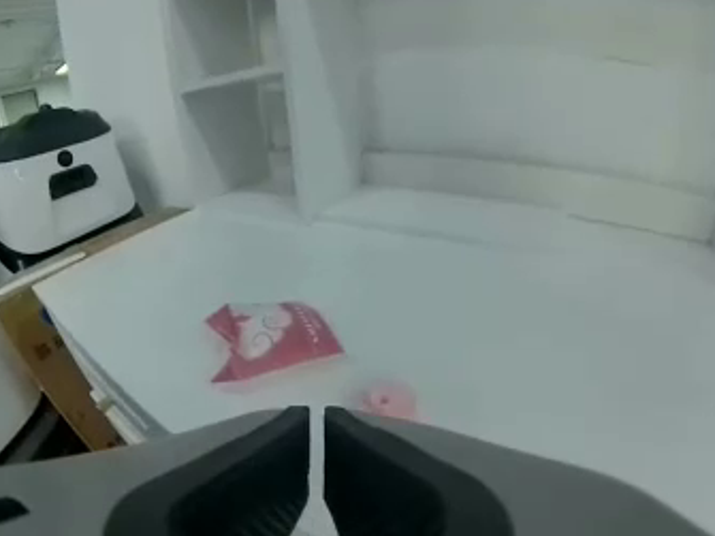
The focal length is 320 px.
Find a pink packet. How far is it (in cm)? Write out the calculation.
Pixel: (267, 338)
Edges: (229, 345), (333, 333)
Span in the image = sqrt((333 - 229)^2 + (345 - 333)^2) = 105 px
Physical span: about 8.6 cm
Depth = focal length * physical span / span in the image = 320 * 8.6 / 105 = 26.2 cm
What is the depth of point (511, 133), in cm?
51.0
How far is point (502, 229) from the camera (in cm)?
45.6
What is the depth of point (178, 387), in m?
0.247
